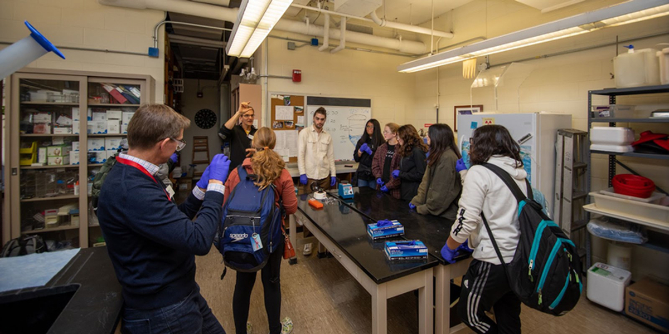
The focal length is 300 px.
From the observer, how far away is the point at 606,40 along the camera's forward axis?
2.94 meters

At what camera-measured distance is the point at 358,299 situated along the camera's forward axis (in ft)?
8.32

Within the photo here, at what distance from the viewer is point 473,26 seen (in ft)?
14.1

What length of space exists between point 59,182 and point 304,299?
3007 millimetres

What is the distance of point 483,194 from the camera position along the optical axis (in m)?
1.51

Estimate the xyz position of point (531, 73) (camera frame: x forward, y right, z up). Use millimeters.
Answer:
(3613, 2373, 1131)

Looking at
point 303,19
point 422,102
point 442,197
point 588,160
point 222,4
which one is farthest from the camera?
point 422,102

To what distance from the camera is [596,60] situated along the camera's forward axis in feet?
9.95

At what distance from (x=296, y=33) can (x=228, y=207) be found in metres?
3.36

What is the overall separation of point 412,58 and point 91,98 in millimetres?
4740

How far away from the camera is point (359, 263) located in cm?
164

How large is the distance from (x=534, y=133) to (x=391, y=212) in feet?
5.42

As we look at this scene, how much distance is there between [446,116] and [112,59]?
181 inches

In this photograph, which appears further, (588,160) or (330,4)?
(330,4)

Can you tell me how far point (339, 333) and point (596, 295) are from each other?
2169 mm

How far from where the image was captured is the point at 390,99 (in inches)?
208

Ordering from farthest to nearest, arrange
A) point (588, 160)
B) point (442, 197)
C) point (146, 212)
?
point (588, 160) > point (442, 197) > point (146, 212)

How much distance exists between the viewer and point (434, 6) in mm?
4359

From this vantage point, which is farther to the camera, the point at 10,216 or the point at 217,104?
the point at 217,104

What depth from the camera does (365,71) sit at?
5023mm

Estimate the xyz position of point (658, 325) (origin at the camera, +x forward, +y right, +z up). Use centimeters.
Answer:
(218, 235, -116)

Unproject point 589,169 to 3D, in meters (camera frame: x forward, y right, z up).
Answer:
(2.81, 2.39, -0.02)

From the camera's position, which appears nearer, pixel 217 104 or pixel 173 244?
pixel 173 244
